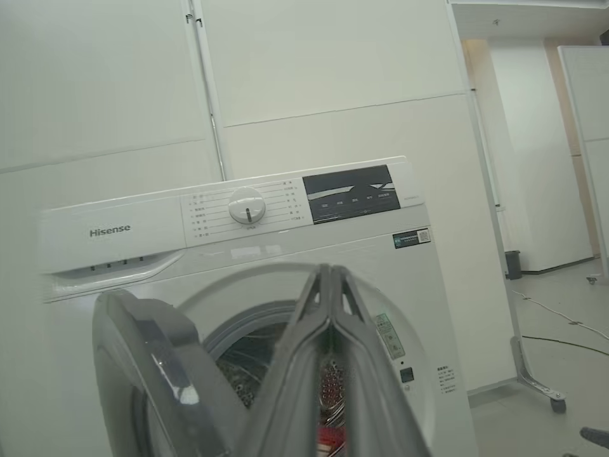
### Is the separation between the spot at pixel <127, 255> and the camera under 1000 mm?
Yes

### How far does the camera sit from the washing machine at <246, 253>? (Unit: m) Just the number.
0.440

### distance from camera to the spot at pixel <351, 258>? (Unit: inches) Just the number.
18.0

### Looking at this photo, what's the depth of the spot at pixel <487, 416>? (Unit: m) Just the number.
0.999

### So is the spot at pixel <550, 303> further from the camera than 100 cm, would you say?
Yes

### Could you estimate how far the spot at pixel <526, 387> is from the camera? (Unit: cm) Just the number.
109.3

